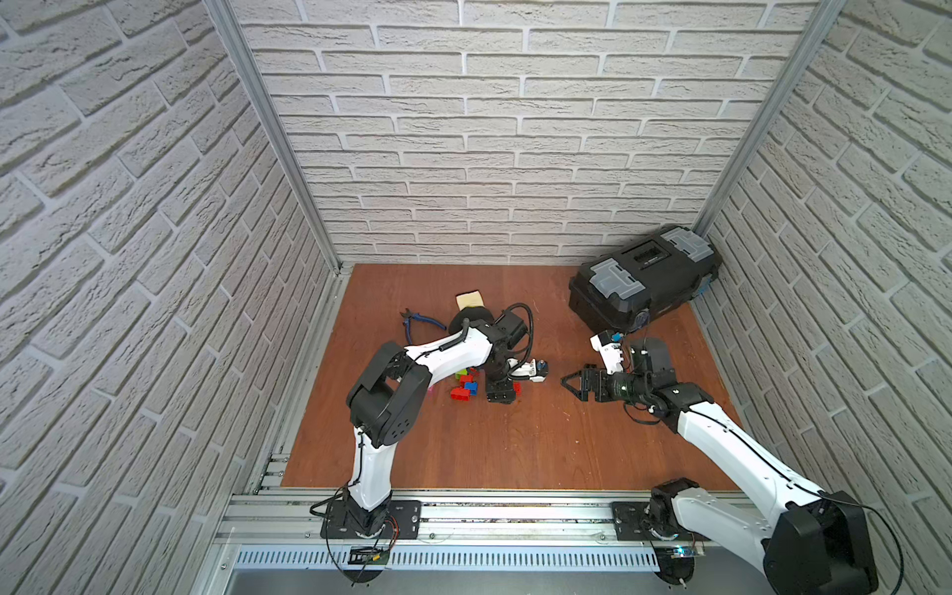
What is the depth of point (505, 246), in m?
1.216
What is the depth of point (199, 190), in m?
0.669
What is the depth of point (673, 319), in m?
1.096
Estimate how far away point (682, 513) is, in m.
0.631
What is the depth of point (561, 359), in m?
1.006
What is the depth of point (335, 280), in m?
1.232
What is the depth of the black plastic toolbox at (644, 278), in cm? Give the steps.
Edges: (627, 245), (660, 311)
Actual size ≈ 21.2 cm
Size in pixels = √((660 - 627)² + (311 - 245)²) = 74 px
Focal length ≈ 360 px
Depth = focal length · actual size / size in pixels = 360 · 21.2 / 74 = 103.1 cm
